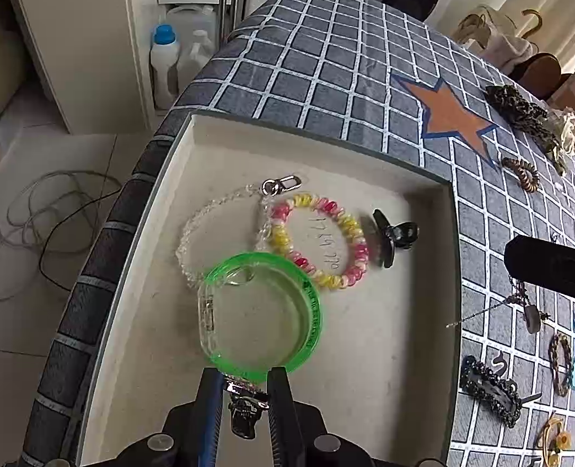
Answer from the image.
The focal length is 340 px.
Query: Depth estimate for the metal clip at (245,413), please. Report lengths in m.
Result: 0.121 metres
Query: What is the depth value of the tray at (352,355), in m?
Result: 0.208 metres
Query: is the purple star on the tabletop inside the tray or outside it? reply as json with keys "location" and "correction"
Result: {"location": "outside", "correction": "the star is orange-brown, not purple"}
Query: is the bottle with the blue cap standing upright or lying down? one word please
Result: upright
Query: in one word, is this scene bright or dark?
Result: bright
